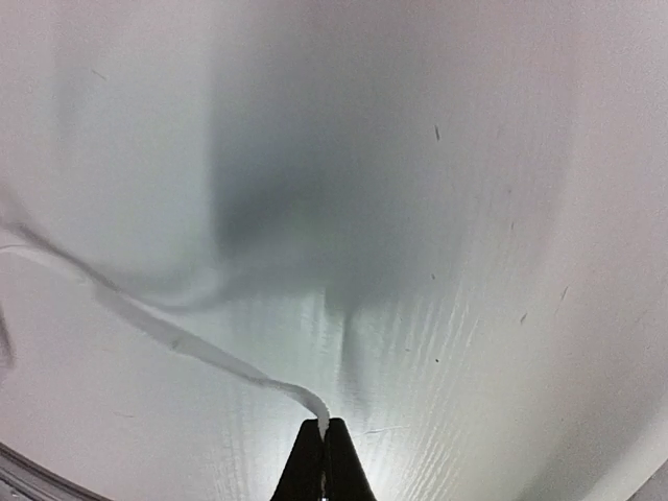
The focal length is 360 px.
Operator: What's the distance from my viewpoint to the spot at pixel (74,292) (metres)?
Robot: 0.127m
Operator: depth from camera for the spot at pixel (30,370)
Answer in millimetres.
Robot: 157mm
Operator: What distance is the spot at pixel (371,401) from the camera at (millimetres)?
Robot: 135mm
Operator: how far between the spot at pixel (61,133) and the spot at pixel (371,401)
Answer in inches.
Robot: 6.2in
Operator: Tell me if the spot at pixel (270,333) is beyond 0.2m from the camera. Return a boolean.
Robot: False
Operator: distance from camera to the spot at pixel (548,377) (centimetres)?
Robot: 12.6cm
